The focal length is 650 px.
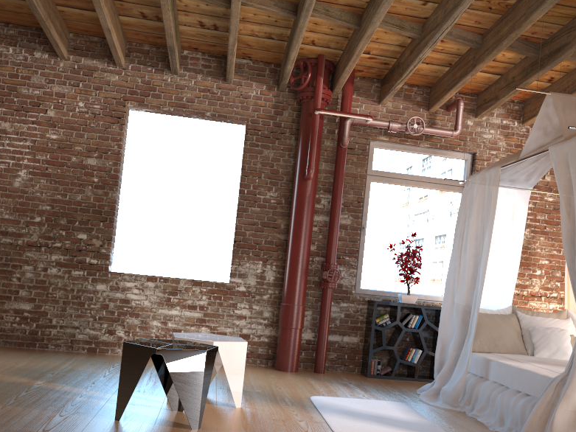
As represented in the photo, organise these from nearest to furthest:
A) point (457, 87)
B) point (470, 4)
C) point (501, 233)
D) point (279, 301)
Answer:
point (470, 4) < point (501, 233) < point (457, 87) < point (279, 301)

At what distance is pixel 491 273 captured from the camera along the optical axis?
620 cm

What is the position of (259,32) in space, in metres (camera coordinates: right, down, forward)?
(-0.28, -1.82, 6.69)

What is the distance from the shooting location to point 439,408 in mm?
5456

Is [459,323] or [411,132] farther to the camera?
[411,132]

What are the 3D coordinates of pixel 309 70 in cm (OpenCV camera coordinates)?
(22, -153, 701)

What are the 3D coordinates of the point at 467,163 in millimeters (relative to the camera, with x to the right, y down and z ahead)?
(2127, -625, 7695)

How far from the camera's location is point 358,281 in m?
7.41

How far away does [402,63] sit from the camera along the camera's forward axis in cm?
671

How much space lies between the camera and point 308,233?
7037 mm

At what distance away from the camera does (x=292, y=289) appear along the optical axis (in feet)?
22.8

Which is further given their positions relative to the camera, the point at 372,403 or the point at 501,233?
the point at 501,233

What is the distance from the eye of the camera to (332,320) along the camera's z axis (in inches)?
286

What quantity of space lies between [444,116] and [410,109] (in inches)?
16.4

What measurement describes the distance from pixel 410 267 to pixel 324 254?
100 cm

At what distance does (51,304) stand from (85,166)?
1506 mm

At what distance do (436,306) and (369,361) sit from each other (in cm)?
104

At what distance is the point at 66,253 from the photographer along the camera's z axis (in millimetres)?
7015

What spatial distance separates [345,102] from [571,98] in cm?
273

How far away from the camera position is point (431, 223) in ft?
24.9

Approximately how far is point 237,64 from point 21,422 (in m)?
4.74

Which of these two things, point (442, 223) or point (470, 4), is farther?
point (442, 223)

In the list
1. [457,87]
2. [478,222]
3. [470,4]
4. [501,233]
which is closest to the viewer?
[470,4]
